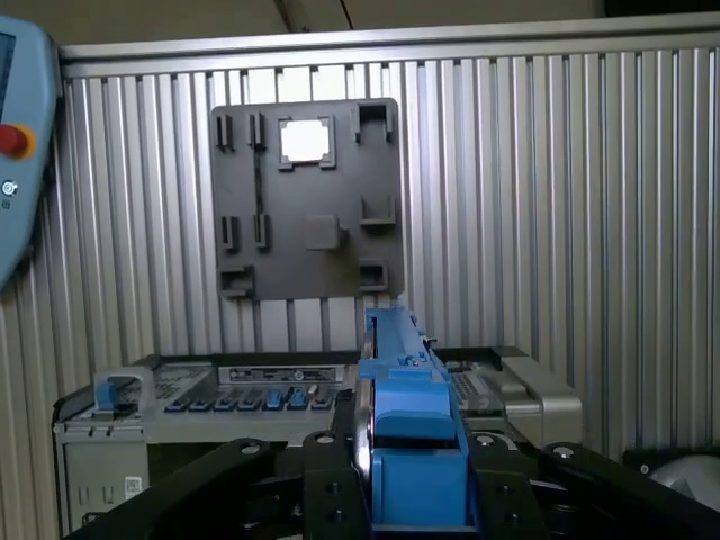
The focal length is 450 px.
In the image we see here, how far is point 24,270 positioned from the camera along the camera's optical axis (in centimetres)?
51.4

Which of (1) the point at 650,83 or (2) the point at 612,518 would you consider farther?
(1) the point at 650,83

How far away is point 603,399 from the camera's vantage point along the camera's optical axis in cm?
51.4

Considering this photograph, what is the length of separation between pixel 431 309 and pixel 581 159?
24.2 cm

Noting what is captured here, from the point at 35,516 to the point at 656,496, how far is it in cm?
68.4

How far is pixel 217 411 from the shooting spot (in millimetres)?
366

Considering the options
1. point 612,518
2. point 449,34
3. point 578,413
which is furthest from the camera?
point 449,34

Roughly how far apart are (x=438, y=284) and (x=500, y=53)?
0.274 meters

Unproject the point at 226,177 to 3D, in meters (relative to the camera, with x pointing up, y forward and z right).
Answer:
(0.111, 0.500, -0.149)

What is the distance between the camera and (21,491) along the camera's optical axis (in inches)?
21.00

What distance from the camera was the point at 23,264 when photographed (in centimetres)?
51.4

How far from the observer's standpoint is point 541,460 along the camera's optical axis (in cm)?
11.2

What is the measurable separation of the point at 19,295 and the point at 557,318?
62.6cm

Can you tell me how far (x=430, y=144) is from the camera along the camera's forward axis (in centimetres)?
51.0

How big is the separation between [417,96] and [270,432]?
392mm

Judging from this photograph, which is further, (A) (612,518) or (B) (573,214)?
(B) (573,214)

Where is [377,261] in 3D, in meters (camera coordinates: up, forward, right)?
(0.016, 0.482, 0.019)

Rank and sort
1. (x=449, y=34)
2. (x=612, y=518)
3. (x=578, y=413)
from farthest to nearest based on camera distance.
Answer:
(x=449, y=34), (x=578, y=413), (x=612, y=518)

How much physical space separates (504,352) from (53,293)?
51.7cm

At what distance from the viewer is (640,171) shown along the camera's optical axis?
1.647 ft

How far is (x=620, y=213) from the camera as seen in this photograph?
1.652 feet

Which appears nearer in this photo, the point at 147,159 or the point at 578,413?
the point at 578,413

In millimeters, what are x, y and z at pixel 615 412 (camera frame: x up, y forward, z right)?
(-159, 516, 299)
